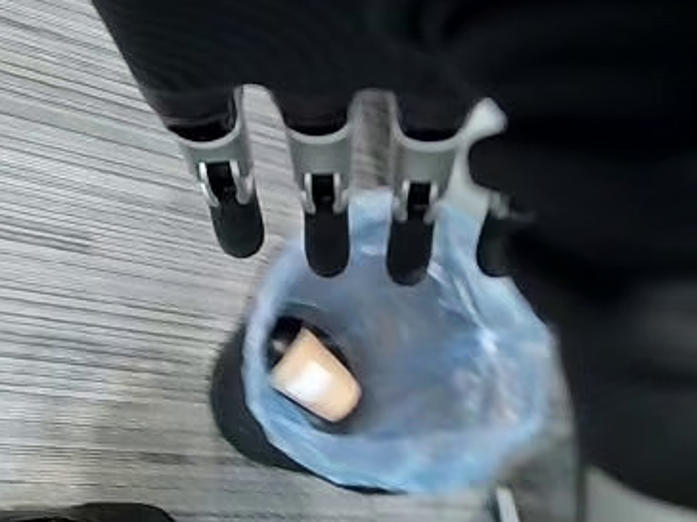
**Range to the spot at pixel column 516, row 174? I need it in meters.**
0.061 m

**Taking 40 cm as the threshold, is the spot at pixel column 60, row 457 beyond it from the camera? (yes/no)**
yes

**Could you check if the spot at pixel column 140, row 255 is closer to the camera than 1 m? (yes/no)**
yes

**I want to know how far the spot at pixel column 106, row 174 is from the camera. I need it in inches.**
25.7 in

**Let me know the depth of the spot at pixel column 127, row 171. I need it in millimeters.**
661 mm

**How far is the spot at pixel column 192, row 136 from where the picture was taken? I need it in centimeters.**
14.2 cm

